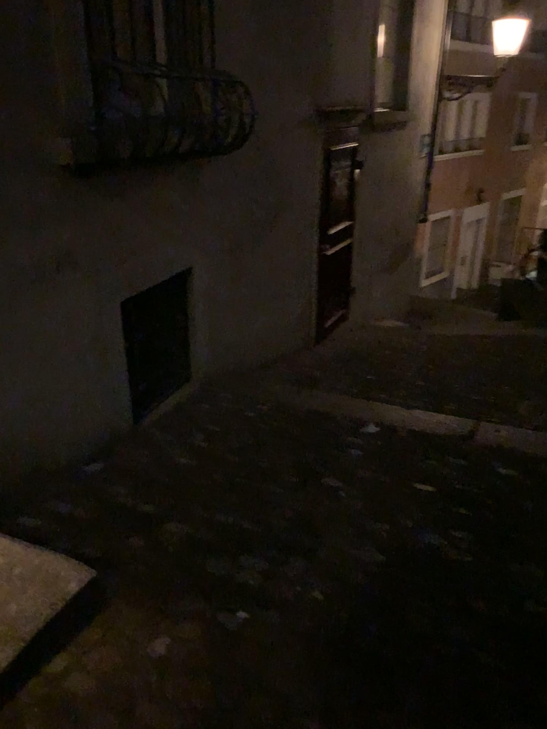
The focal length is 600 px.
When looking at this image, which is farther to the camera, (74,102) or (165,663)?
(74,102)

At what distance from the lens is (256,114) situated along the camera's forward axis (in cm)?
409

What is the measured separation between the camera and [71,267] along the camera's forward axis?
2.56 meters

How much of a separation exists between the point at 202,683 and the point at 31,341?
56.7 inches

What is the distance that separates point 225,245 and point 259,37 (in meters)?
1.36

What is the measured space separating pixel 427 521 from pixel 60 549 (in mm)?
1394

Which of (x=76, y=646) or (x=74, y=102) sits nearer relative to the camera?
(x=76, y=646)

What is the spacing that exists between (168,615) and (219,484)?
878mm

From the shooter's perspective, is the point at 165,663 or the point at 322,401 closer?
the point at 165,663

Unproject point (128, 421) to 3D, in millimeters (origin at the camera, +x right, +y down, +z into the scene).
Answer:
(-766, 345, 3209)

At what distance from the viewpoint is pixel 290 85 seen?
180 inches

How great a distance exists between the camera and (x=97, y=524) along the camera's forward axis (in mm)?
2219

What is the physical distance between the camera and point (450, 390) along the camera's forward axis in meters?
4.37

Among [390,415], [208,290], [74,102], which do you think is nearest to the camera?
[74,102]

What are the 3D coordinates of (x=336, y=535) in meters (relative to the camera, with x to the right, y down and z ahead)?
(0.24, 0.68, 2.29)

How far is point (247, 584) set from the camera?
1.97 m

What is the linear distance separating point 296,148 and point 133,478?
3275 mm

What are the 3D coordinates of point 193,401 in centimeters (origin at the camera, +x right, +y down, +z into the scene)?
(-48, 27, 368)

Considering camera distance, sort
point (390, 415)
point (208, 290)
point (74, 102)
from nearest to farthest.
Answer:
point (74, 102) → point (390, 415) → point (208, 290)

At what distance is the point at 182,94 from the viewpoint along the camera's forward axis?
9.01ft

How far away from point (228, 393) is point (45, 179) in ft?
6.20

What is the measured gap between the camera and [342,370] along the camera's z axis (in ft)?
15.1

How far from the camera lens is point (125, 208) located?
2.88m
